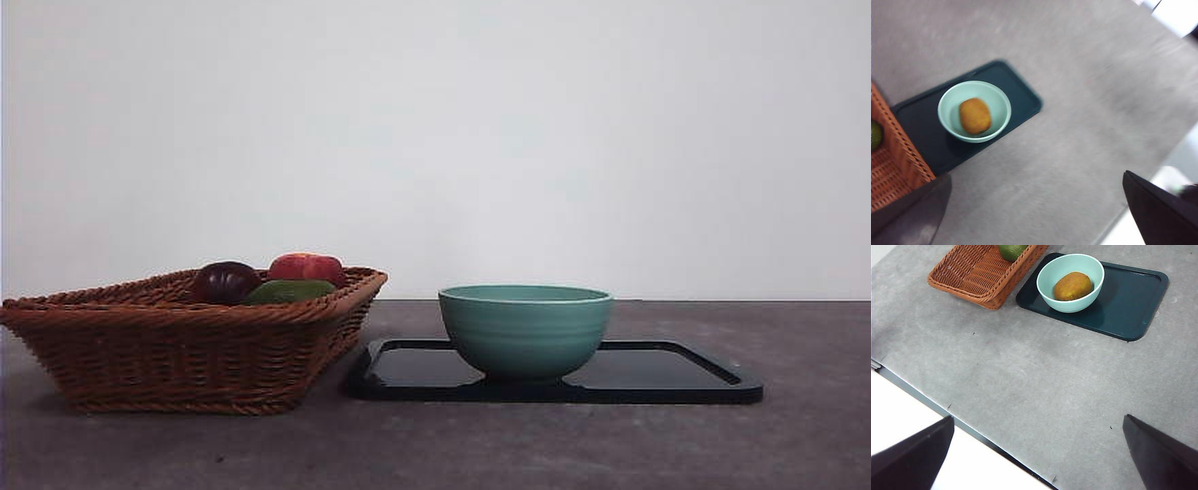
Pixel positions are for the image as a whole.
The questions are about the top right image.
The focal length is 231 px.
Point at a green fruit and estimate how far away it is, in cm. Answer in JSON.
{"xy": [875, 134], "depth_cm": 35.8}
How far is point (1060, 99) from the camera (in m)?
0.540
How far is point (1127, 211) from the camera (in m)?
0.445
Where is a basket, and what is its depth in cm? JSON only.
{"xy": [893, 163], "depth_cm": 38.2}
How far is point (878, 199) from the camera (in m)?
0.352
